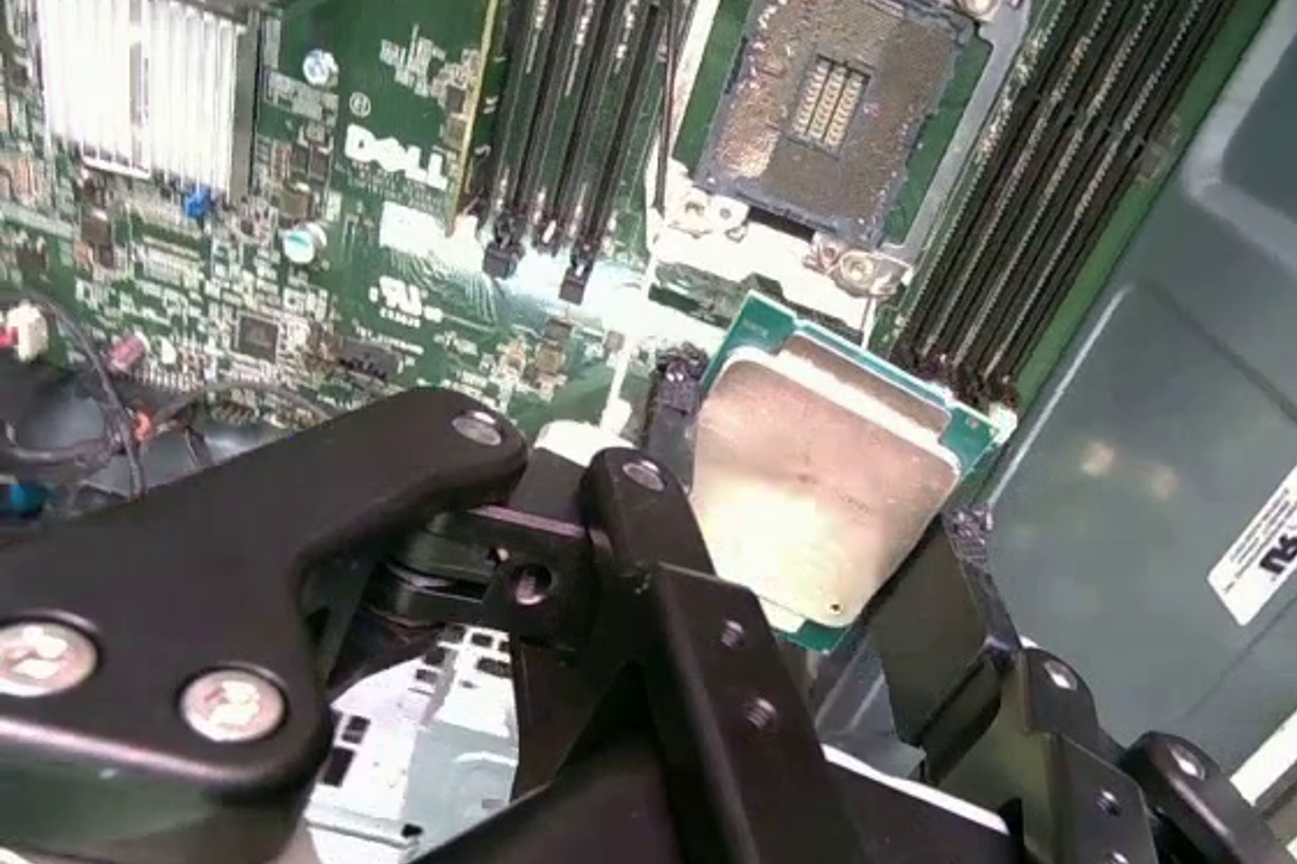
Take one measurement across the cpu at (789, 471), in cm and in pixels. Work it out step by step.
Real size ≈ 4.2 cm
Edges: (695, 419), (916, 541)
Size in pixels = √((916 - 695)² + (541 - 419)²) = 252 px
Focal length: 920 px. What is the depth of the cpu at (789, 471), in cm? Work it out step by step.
Distance = focal length × real size / size in pixels = 920 × 4.2 / 252 = 15.3 cm
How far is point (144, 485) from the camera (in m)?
0.28
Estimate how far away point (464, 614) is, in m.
0.10
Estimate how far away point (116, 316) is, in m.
0.26
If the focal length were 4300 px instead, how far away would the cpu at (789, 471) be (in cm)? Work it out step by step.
Distance = focal length × real size / size in pixels = 4300 × 4.2 / 252 = 71.7 cm
